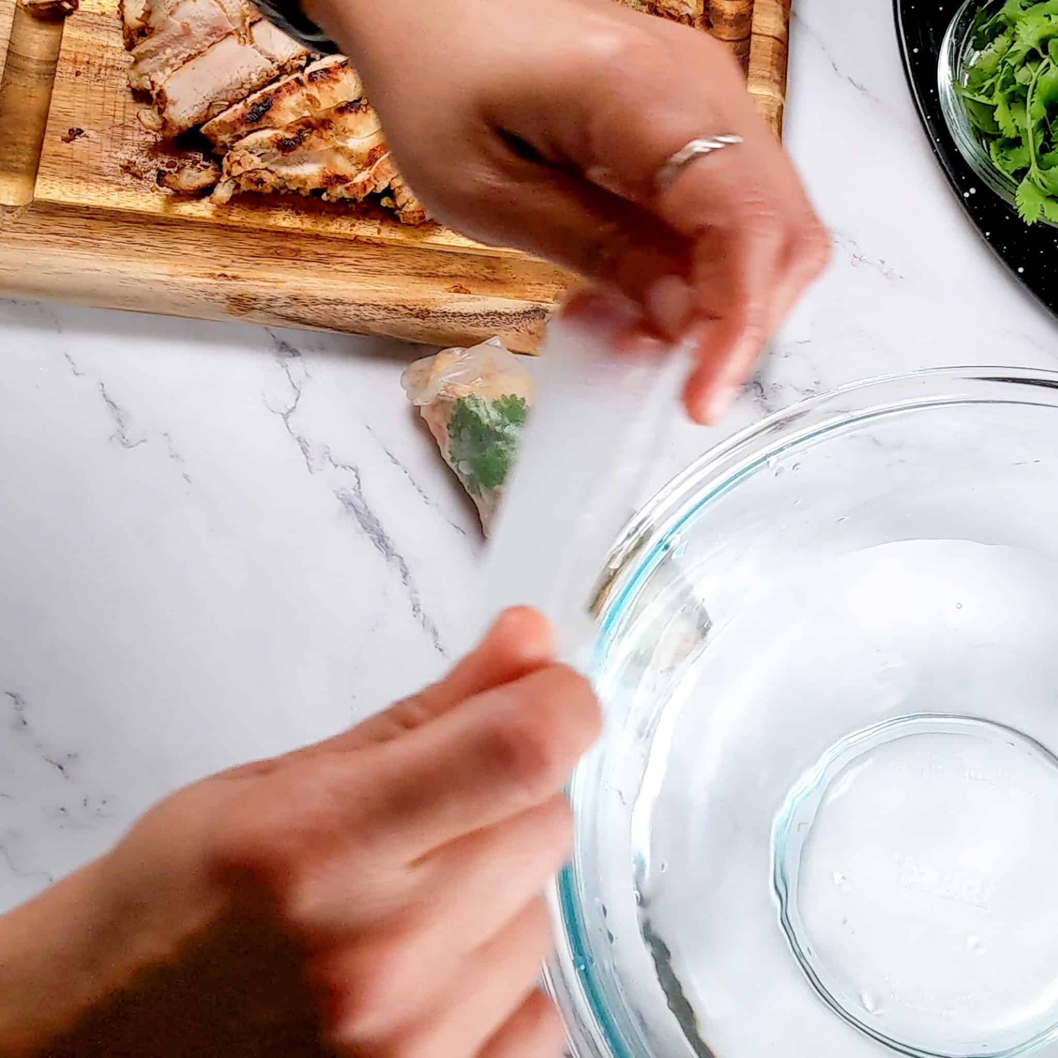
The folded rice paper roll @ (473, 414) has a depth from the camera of 46.9 centimetres.
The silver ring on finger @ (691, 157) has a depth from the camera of 35.3 centimetres.
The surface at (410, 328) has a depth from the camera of 48.6 centimetres.
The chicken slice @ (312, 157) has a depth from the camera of 48.5 centimetres.
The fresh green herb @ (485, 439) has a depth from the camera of 47.2 centimetres.
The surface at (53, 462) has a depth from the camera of 49.2 centimetres.
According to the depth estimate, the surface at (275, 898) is 30.9 centimetres from the camera.
